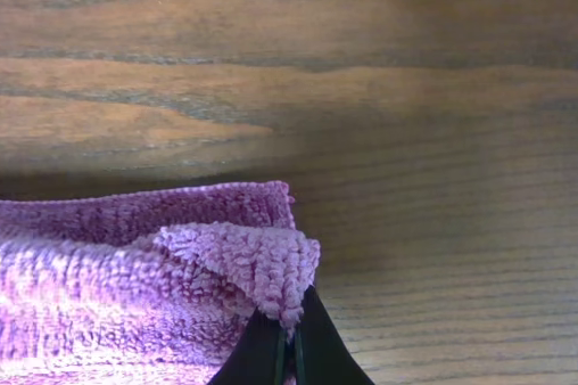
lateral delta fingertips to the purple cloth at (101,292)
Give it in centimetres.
left 5.5

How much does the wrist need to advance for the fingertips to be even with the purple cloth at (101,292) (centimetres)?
1.4

